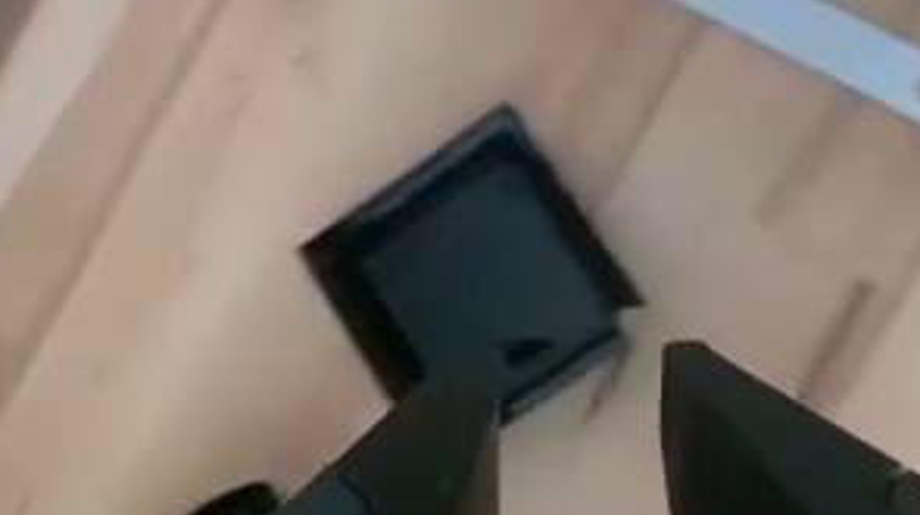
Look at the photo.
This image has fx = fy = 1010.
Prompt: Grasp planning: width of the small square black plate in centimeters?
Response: It's about 6.2 centimetres across.

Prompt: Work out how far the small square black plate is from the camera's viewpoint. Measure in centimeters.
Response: Roughly 24.2 centimetres.

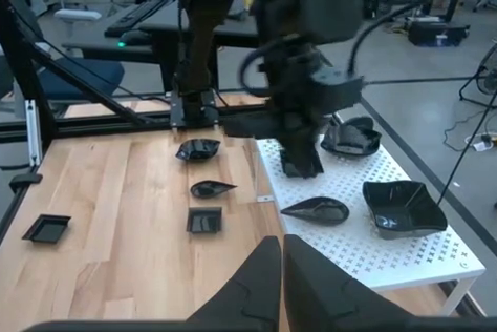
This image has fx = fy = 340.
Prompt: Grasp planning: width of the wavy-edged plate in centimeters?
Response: It's about 8.3 centimetres across.

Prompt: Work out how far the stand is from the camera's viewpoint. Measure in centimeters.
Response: Roughly 42.1 centimetres.

